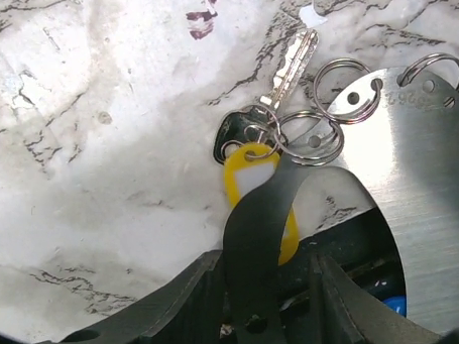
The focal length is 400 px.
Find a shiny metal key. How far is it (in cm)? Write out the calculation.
Pixel: (233, 132)
Edge pixels: (214, 158), (318, 37)
Span in the image = sqrt((318 - 214)^2 + (158 - 37)^2) = 160 px
True span: about 5.4 cm
Depth = focal length * true span / span in the image = 400 * 5.4 / 160 = 13.5 cm
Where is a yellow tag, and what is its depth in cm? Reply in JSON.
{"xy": [244, 175], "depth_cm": 14.2}
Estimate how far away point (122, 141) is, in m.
0.135
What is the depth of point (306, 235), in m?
0.155
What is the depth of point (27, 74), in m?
0.125
